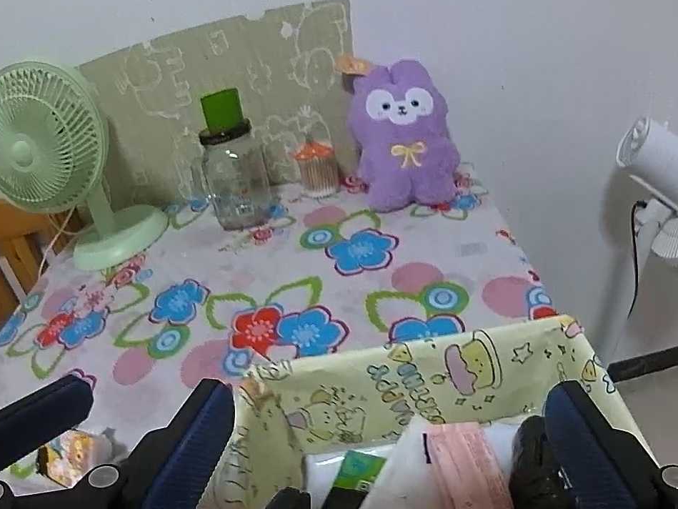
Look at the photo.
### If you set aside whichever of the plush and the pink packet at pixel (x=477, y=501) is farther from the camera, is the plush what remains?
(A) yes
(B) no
B

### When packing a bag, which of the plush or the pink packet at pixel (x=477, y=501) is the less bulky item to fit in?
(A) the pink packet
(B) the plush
A

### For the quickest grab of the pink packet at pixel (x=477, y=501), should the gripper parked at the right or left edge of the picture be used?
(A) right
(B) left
A

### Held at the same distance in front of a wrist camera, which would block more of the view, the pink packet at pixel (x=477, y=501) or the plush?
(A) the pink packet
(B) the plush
B

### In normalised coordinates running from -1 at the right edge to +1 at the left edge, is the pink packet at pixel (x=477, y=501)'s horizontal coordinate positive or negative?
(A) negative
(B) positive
A

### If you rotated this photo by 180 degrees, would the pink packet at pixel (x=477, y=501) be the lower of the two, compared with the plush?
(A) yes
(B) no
B

